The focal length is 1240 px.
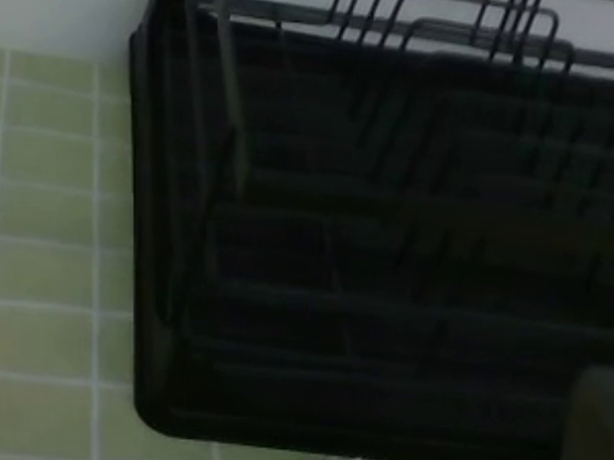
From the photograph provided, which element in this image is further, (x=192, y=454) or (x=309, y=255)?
(x=309, y=255)

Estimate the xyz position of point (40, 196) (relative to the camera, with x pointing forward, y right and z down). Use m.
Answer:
(0.615, -0.134, -0.017)

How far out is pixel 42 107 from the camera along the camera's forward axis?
67.5cm

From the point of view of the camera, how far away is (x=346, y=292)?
0.587 meters

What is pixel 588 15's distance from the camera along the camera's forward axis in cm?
80.5

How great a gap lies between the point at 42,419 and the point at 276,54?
1.059ft

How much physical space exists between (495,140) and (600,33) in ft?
0.435

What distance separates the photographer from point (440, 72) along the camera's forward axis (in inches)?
31.04

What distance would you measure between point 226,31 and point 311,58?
24.5 centimetres

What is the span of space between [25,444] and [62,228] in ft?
0.447

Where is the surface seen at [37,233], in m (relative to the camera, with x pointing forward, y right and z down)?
(0.595, -0.130, 0.002)

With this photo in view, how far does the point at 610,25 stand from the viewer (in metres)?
0.812

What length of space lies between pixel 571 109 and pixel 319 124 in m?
0.168

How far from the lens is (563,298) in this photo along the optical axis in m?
0.637

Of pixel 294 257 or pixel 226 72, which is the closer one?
pixel 226 72

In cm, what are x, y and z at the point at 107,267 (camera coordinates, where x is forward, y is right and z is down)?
(58.8, -9.5, 1.9)

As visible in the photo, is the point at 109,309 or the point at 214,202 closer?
the point at 214,202

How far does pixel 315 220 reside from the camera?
2.050ft

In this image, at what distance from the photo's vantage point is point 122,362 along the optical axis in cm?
54.3

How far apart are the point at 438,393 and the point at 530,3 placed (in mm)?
343

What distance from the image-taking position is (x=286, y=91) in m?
0.726
